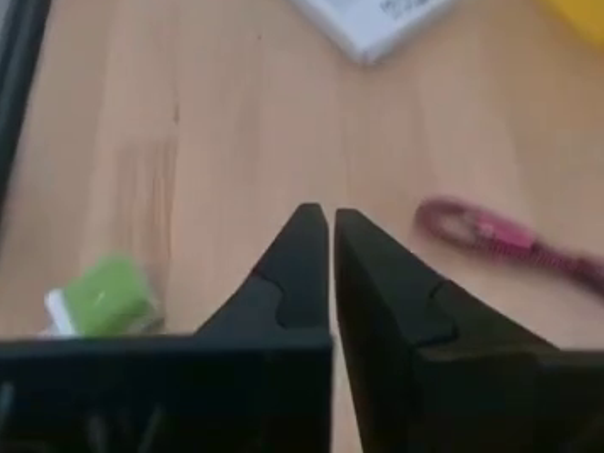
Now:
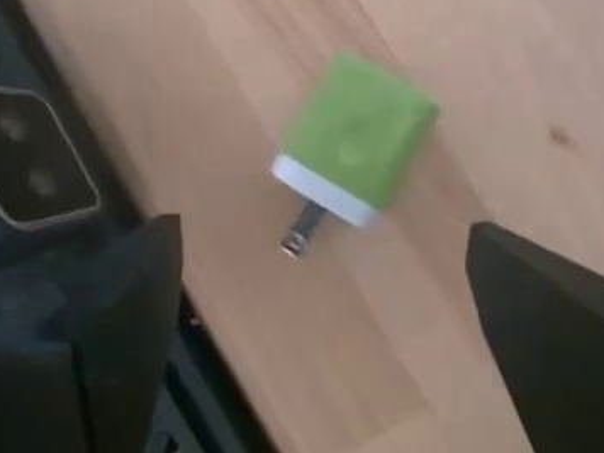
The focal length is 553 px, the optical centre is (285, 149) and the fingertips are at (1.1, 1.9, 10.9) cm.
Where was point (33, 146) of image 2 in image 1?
out of view
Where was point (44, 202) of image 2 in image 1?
out of view
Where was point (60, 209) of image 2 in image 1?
out of view
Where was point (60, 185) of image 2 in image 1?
out of view
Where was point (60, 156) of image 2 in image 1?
out of view
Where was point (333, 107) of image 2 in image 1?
[99, 278]
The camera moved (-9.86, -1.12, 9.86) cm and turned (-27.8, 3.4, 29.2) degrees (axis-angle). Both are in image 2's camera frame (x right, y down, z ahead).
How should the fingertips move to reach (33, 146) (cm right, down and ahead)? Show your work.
Match in image 1: out of view, so can't triangulate
Depth ≈ 15.2 cm
Right of the camera = (x - centre x) · depth / focal length = (33 - 285) · 15.2 / 553 = -6.9 cm
Down from the camera = (y - centre y) · depth / focal length = (146 - 149) · 15.2 / 553 = -0.1 cm
Offset = (right, down, depth) - fingertips = (-6.9, -0.1, 15.2) - (1.1, 1.9, 10.9) = (-8.0, -2.0, 4.3) cm
Would the fingertips close on that exact spot? no
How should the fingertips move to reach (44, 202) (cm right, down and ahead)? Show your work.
Match in image 1: out of view, so can't triangulate
Depth ≈ 14.4 cm
Right of the camera = (x - centre x) · depth / focal length = (44 - 285) · 14.4 / 553 = -6.3 cm
Down from the camera = (y - centre y) · depth / focal length = (202 - 149) · 14.4 / 553 = 1.4 cm
Offset = (right, down, depth) - fingertips = (-6.3, 1.4, 14.4) - (1.1, 1.9, 10.9) = (-7.4, -0.5, 3.5) cm
Would the fingertips close on that exact spot? no
